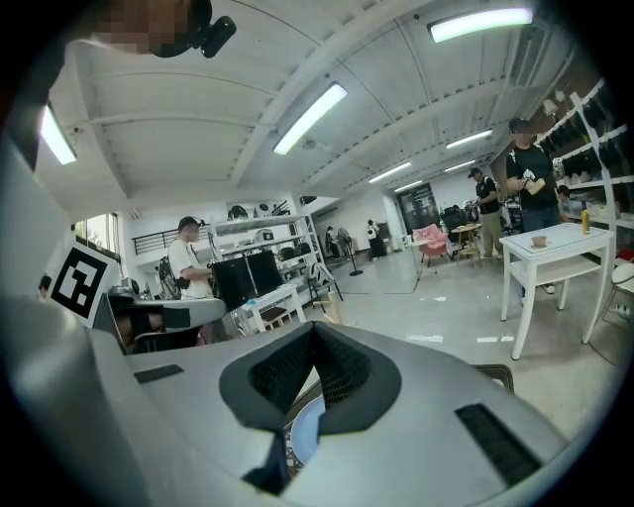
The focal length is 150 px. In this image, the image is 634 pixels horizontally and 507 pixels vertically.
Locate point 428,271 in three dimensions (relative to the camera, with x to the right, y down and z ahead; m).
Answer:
(2.286, 0.429, 2.627)

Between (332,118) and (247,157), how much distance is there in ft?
4.677

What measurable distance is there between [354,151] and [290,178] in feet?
5.202

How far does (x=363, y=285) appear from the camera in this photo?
3.212 meters

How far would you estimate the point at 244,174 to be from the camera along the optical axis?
8.565 feet

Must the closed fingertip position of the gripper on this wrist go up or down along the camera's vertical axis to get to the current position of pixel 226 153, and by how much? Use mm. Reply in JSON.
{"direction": "up", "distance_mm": 1584}

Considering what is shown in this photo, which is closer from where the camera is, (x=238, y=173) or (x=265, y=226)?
(x=238, y=173)

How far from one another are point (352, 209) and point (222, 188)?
428.2cm

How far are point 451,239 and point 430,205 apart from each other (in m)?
2.573

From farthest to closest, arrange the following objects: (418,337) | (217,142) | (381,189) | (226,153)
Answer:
1. (381,189)
2. (226,153)
3. (217,142)
4. (418,337)

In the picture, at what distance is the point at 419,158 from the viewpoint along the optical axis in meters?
3.497

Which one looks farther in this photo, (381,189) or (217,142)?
(381,189)

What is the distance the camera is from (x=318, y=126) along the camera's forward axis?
6.329ft

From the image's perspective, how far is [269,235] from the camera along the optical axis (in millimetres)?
2763

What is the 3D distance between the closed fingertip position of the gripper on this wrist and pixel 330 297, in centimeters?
35.7

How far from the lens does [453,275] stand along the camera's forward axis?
2.045 meters

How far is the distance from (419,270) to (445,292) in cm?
122.7

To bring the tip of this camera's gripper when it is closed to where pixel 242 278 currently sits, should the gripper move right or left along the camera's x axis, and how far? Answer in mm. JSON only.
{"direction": "left", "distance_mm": 760}

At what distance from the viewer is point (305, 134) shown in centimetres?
204.4

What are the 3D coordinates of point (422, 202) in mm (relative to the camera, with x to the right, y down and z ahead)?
(3862, -1763, 4650)

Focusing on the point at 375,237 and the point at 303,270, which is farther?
the point at 375,237

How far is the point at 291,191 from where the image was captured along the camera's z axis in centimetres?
359.7

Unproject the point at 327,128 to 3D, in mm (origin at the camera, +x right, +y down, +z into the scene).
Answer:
(178, -1977, 2013)

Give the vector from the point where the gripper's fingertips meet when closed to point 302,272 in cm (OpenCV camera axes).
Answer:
(-28.2, 41.0, 301.5)

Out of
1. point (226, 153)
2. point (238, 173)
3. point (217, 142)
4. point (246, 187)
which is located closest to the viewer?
point (217, 142)

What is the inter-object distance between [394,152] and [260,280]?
418.0cm

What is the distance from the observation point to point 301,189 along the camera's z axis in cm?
381.8
